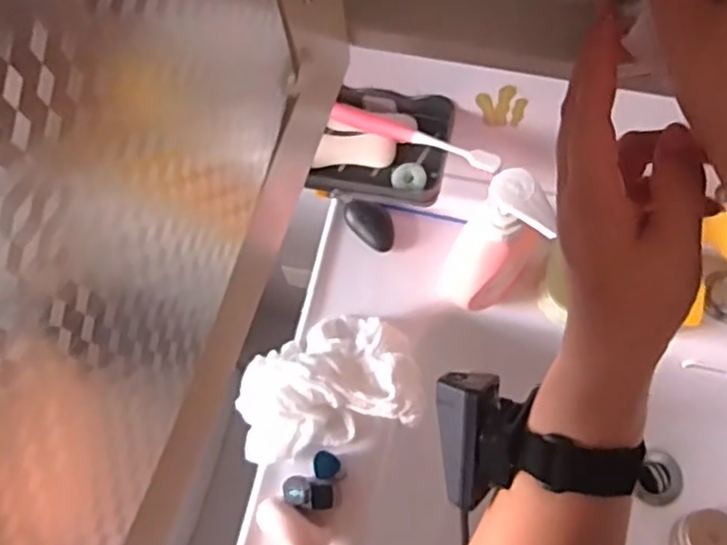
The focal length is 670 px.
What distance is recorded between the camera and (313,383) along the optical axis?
24.06 inches

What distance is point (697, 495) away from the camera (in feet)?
2.369

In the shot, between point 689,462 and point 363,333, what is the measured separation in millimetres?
399

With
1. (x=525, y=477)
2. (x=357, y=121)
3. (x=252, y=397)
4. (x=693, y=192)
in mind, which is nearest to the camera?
(x=693, y=192)

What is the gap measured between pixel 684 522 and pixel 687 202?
1.713 feet

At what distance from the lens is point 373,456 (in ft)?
2.093

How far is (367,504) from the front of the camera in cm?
63.0

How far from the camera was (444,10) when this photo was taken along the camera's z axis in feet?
1.211

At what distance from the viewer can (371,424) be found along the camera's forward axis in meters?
0.638

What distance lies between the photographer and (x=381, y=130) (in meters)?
0.574

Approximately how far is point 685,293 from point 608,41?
0.120 meters

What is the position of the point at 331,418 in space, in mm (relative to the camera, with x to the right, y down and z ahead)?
(-30, 136, 624)

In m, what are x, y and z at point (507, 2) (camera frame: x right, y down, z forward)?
(0.078, -0.146, 0.362)

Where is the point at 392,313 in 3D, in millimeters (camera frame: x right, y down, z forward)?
(29, 40, 661)

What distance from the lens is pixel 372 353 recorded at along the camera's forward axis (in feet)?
2.078

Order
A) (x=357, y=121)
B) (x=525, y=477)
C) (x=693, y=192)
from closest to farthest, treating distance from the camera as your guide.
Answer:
1. (x=693, y=192)
2. (x=525, y=477)
3. (x=357, y=121)

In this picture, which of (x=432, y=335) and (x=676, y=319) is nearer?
(x=676, y=319)

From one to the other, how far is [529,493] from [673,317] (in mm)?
114

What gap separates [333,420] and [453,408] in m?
0.287

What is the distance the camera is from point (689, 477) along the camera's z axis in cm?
73.1

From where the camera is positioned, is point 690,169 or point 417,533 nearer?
point 690,169

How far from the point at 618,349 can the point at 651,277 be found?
3.7 cm

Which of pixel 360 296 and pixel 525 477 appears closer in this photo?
pixel 525 477
